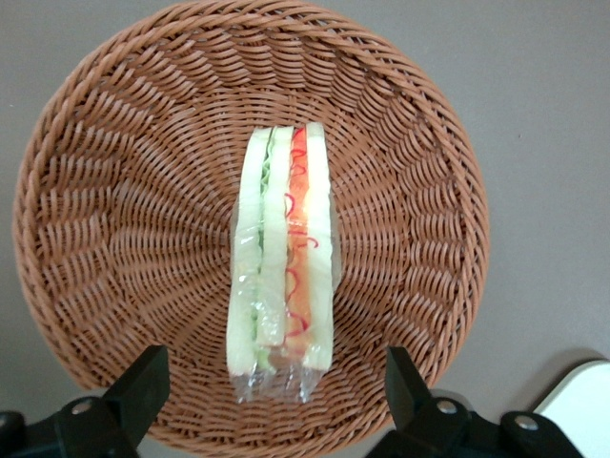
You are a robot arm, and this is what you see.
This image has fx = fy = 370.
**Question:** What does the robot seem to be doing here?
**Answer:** The gripper seems to be either picking up a wrapped sandwich from a wicker basket or placing it there.

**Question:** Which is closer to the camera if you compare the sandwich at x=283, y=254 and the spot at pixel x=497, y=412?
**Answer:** sandwich at x=283, y=254

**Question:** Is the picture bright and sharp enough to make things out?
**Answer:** Yes, it is evenly lit and clear enough to see the main objects, though a little soft.

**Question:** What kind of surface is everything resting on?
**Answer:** A plain, smooth grey surface

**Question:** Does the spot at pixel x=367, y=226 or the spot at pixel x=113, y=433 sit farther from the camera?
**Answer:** spot at pixel x=367, y=226

